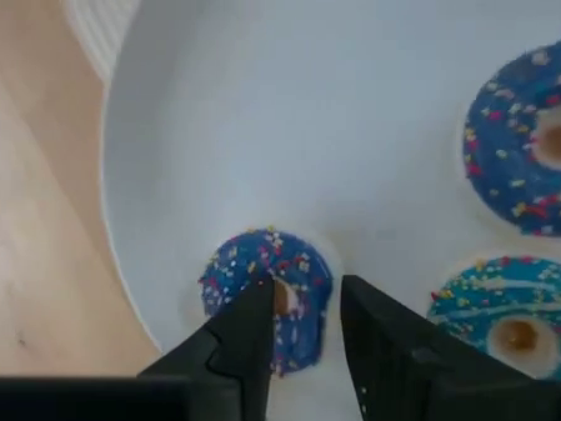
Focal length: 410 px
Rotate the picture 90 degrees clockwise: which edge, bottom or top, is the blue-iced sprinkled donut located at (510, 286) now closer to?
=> bottom
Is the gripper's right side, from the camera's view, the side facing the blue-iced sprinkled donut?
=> yes
